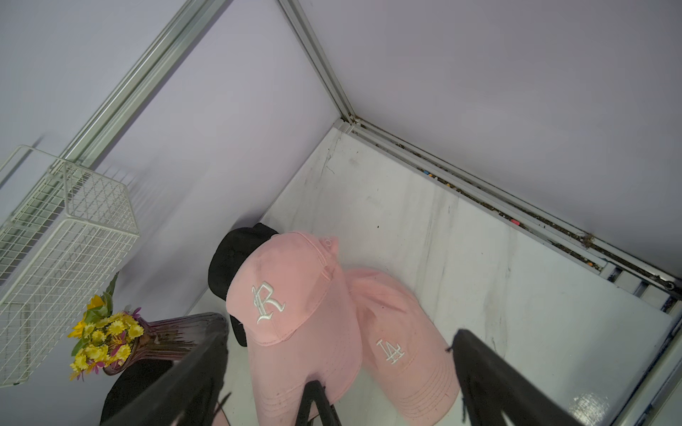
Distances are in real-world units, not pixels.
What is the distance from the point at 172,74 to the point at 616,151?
648 mm

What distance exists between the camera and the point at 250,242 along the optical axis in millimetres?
580

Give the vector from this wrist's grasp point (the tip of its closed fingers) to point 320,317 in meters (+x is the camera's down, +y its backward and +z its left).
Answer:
(0.074, -0.199, 0.020)

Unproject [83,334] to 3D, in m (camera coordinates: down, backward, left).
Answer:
(0.195, -0.395, 0.420)

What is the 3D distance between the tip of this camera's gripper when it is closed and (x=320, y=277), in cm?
21.6

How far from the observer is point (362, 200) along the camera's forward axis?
58.5 centimetres

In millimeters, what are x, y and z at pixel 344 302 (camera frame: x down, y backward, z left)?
(118, -324, -10)

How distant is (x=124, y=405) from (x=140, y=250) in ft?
1.145

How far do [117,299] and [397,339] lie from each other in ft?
2.118

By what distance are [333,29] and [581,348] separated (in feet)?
2.010

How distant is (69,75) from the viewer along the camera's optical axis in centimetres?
34.7

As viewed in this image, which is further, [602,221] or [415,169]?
[415,169]

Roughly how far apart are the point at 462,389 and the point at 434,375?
351 millimetres

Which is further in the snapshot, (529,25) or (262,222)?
(262,222)

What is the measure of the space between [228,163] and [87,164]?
243 mm

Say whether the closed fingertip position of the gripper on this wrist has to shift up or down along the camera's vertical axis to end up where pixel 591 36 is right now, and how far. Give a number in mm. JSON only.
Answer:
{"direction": "up", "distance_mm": 185}

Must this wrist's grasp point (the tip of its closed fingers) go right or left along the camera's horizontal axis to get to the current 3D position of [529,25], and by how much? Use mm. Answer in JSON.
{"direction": "right", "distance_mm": 180}

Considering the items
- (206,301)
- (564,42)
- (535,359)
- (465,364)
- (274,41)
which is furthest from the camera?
(206,301)

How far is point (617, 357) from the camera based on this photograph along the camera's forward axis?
32.8 centimetres

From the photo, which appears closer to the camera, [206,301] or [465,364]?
[465,364]

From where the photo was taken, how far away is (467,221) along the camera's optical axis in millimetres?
469

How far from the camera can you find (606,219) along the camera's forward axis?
1.184 feet

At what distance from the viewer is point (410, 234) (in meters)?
0.506

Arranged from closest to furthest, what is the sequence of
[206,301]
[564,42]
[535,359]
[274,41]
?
[564,42]
[535,359]
[274,41]
[206,301]

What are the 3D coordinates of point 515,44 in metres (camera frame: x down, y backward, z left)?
(-0.157, -0.244, -0.184)

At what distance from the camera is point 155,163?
48.0 centimetres

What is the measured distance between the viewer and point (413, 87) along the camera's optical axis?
40.9cm
